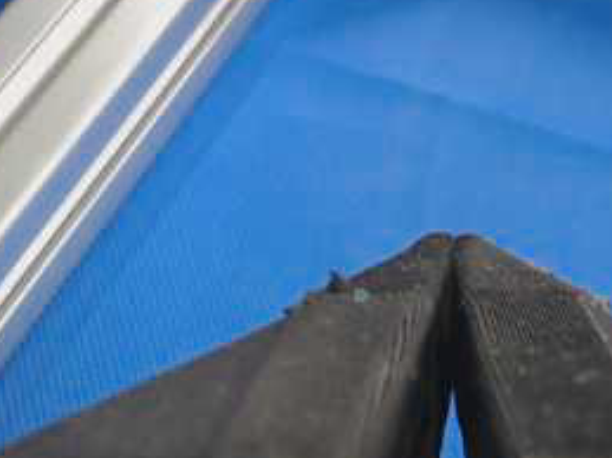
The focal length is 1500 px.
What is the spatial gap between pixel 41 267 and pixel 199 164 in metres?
0.041

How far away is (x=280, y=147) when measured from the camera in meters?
0.299

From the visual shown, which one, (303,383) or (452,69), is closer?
(303,383)

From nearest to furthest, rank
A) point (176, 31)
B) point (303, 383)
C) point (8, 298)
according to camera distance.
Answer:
point (303, 383), point (8, 298), point (176, 31)

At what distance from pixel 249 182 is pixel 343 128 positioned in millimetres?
24

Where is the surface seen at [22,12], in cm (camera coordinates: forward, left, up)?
(29.8, 5.5, 4.2)

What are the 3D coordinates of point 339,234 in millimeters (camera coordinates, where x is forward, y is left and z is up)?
(285, -6, -1)

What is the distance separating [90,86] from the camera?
0.931 feet

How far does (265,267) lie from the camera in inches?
11.02

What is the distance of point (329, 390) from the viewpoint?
9.3cm

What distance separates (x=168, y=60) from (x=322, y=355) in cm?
20.4

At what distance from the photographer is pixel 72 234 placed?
276mm

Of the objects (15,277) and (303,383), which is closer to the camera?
(303,383)

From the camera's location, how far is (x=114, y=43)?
0.292 m

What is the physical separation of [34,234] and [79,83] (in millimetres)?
32

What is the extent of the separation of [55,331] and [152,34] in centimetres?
6.1

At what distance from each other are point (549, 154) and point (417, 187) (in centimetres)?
2.8

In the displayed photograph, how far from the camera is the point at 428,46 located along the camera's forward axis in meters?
0.317

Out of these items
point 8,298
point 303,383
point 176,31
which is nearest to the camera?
point 303,383

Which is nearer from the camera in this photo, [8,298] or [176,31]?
[8,298]

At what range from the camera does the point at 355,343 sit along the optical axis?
4.12 inches

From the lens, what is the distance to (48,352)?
0.269 metres

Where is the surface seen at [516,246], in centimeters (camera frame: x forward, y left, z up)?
(28.2, -4.0, -0.3)
